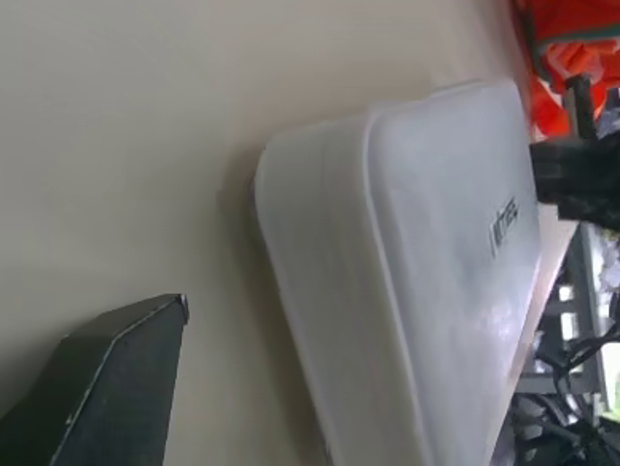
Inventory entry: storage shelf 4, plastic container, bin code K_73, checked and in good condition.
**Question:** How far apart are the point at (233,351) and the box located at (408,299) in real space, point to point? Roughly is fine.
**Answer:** 4 cm

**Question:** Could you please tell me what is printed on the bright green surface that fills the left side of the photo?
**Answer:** The surface on the left is actually a plain beige rather than bright green, and no printing is visible on it.

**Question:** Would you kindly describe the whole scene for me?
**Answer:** A whitish container with rounded edges and a dark marking rests on a plain beige surface, with dark gripper parts reaching in from the left and right edges. Something bright red-orange is visible in the upper right corner, and a cluttered area with dark cables is at the lower right. The view is tilted and slightly blurry.

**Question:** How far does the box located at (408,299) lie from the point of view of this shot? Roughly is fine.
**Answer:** 11 cm

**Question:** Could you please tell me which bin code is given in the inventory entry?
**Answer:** The bin code given in the entry is K_73.

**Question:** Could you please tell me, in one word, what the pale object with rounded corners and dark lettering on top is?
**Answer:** Box

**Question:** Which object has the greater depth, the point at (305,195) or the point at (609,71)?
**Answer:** The point at (609,71)

